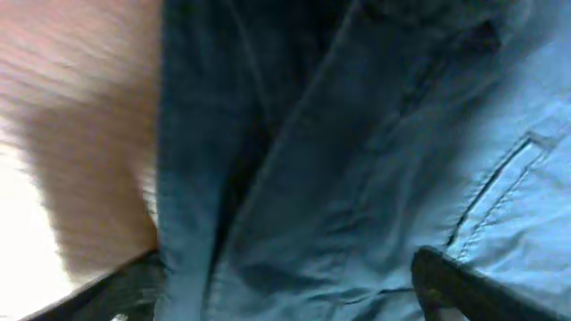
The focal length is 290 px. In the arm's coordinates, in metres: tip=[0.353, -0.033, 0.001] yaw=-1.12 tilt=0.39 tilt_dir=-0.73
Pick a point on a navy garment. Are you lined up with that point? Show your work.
Navy garment: pixel (366, 120)
Spot straight below the gripper: (268, 234)
Gap right in the picture: about 0.038 m
Gap up in the picture: about 0.043 m
Picture right, in the arm's axes = (cos(yaw), sin(yaw)) = (cos(-1.12), sin(-1.12)) = (0.436, -0.900)
Picture up, in the arm's axes = (-sin(yaw), cos(yaw)) = (0.900, 0.436)
Move = gap right * picture right + gap up * picture up = 0.038 * (0.436, -0.900) + 0.043 * (0.900, 0.436) = (0.055, -0.015) m
Goal = tip + move = (0.353, -0.033) + (0.055, -0.015) = (0.408, -0.048) m
Length of the move = sqrt(0.055^2 + (-0.015)^2) = 0.057 m
Lined up (within 0.02 m)? 0.057 >= 0.02, so no
